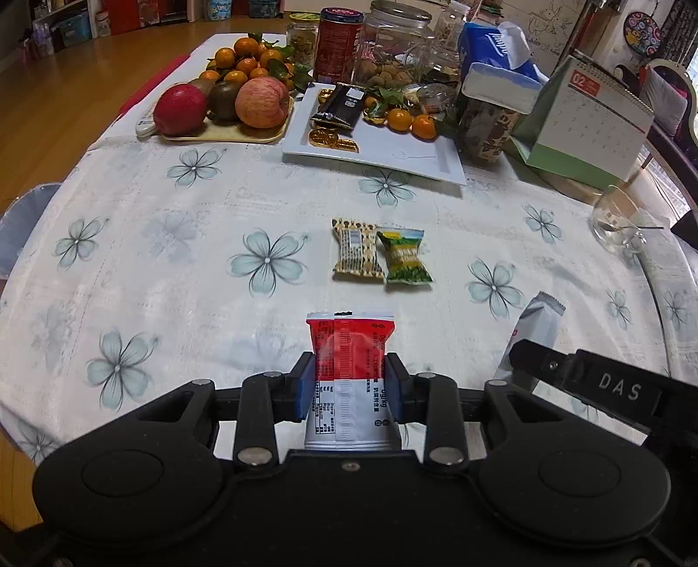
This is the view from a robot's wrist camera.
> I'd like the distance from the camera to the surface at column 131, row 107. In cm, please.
Somewhere near 43.1 cm.
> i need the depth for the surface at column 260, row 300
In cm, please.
Its depth is about 29.4 cm.
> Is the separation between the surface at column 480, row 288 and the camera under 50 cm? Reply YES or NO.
YES
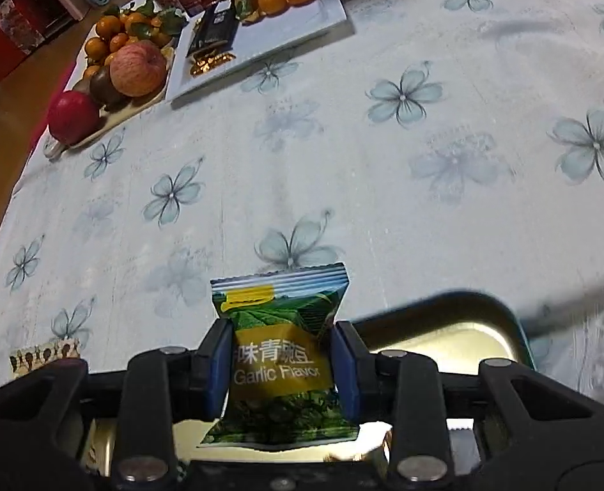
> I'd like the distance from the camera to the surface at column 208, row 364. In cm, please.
Somewhere near 10.4 cm.
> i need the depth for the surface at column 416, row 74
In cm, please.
Its depth is about 42.5 cm.
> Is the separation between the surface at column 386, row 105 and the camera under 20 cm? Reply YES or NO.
NO
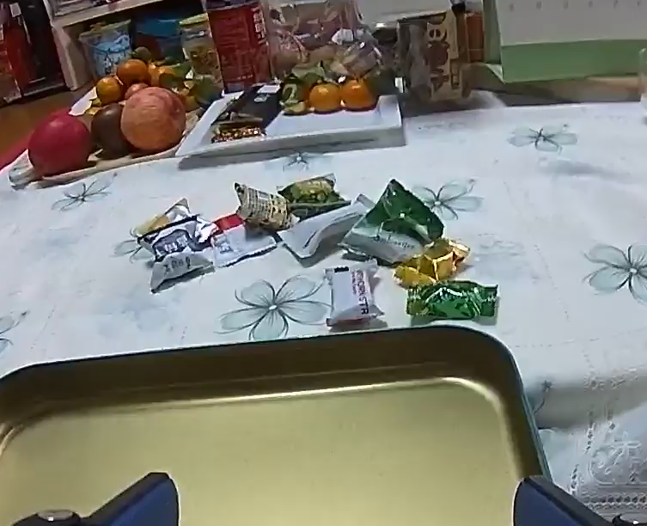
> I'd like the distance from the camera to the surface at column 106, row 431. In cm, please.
Somewhere near 34.8 cm.
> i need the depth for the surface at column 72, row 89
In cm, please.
Its depth is about 268.0 cm.
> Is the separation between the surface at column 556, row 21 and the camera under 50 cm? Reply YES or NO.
NO
